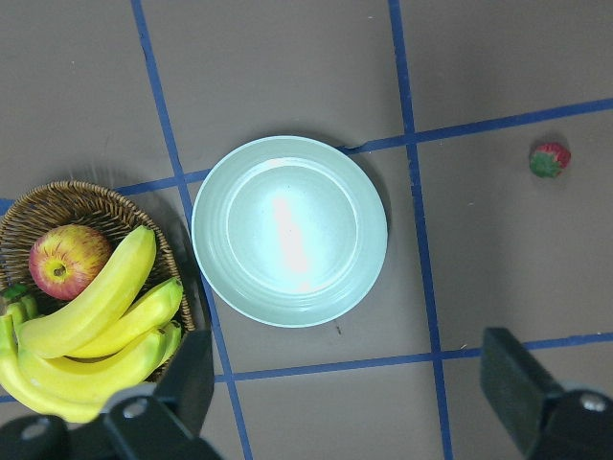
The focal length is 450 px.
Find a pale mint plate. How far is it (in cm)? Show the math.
Pixel: (290, 225)
Endpoints: (192, 231), (386, 231)
Apparent size = 386 - 192 = 194 px
Real size ≈ 19.5 cm
Distance from the camera = focal length · real size / apparent size = 450 · 19.5 / 194 = 45.2 cm
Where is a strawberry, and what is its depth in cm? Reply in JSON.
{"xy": [550, 157], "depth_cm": 39.9}
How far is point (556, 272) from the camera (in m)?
0.451
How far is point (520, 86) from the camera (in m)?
0.410
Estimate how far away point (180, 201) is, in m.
0.471
